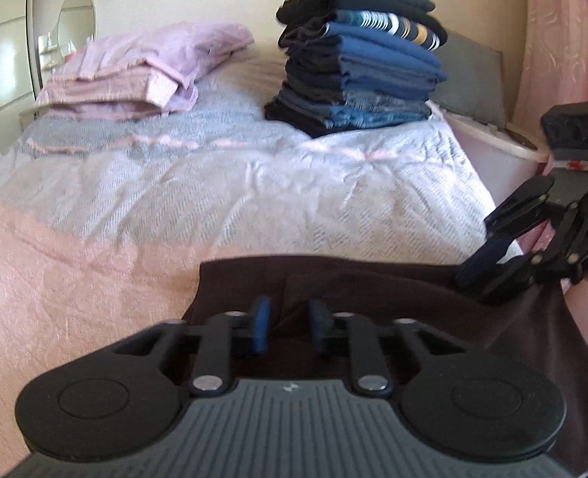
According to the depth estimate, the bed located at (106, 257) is 27 centimeters from the camera.
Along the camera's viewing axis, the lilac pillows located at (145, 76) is 51 centimeters out.
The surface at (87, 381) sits 5 centimeters from the camera.
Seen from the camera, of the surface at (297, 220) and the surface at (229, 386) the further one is the surface at (297, 220).
